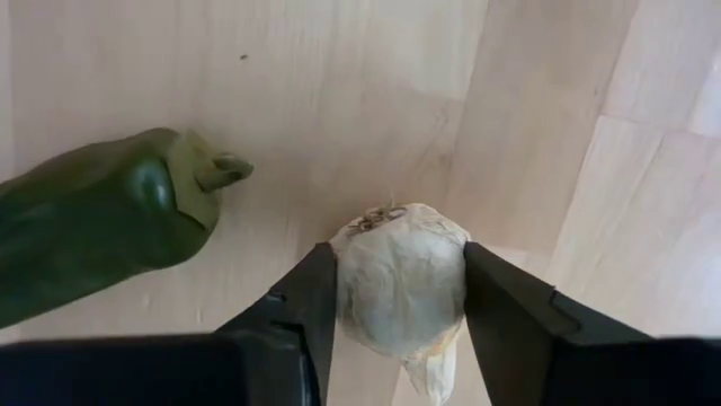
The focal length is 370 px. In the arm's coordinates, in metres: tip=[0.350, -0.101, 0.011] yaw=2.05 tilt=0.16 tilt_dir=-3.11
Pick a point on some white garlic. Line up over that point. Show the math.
White garlic: pixel (402, 274)
Where the gripper would land: (395, 266)
Offset right in the picture ≈ -0.001 m
Offset up in the picture ≈ 0.004 m
Picture right, in the arm's axes = (cos(yaw), sin(yaw)) = (cos(2.05), sin(2.05)) = (-0.461, 0.887)
Picture up, in the arm's axes = (-sin(yaw), cos(yaw)) = (-0.887, -0.461)
Move = offset right · picture right + offset up · picture up = -0.001 · (-0.461, 0.887) + 0.004 · (-0.887, -0.461) = (-0.003, -0.003) m
New position = tip + move = (0.350, -0.101) + (-0.003, -0.003) = (0.347, -0.104) m
Distance to move = √((-0.003)² + (-0.003)²) = 0.004 m
Lined up before moving (within 0.02 m)? 0.004 < 0.02, so yes
